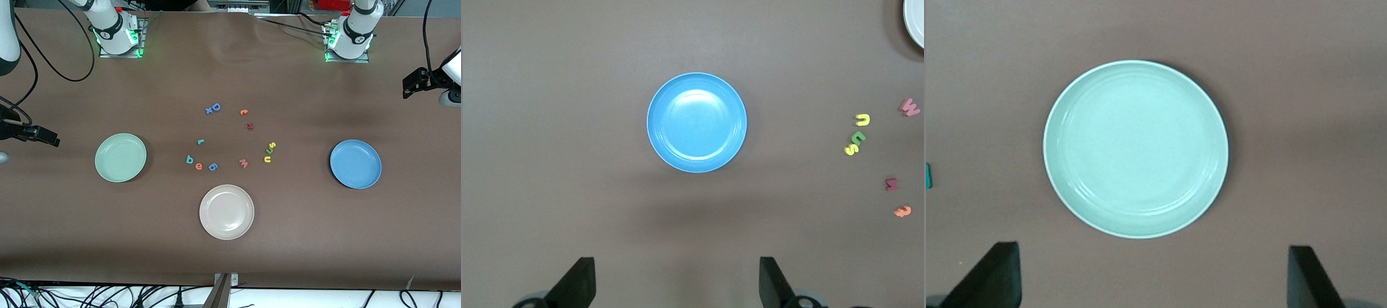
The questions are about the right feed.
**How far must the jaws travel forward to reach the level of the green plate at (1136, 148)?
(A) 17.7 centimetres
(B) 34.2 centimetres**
(B) 34.2 centimetres

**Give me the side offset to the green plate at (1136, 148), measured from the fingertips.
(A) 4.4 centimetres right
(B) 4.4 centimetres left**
(B) 4.4 centimetres left

